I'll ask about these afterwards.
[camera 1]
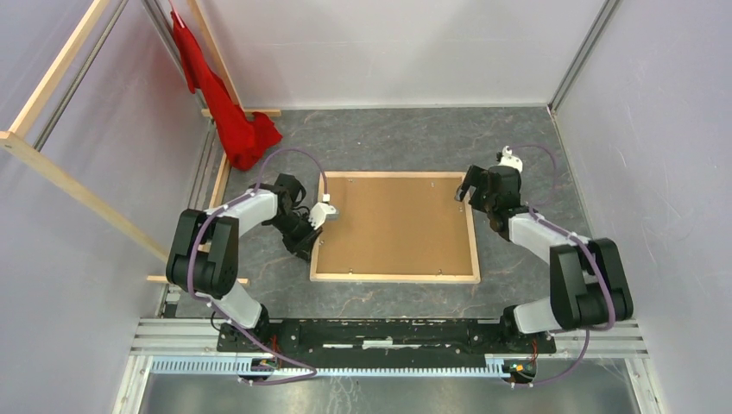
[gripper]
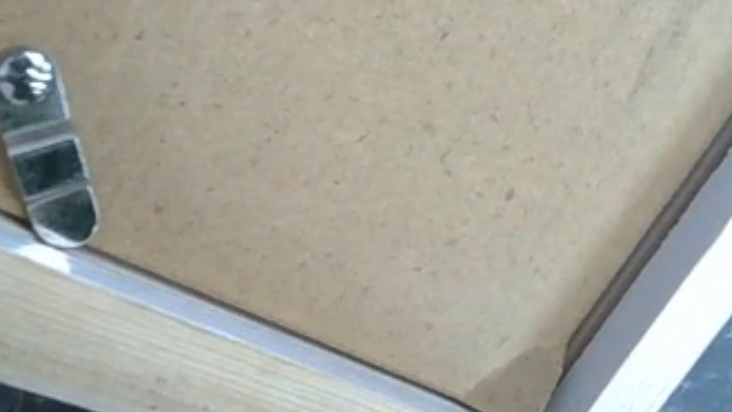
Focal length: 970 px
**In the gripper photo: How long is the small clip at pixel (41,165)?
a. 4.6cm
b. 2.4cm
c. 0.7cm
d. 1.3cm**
b

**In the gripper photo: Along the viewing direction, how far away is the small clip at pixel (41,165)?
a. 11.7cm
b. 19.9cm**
a

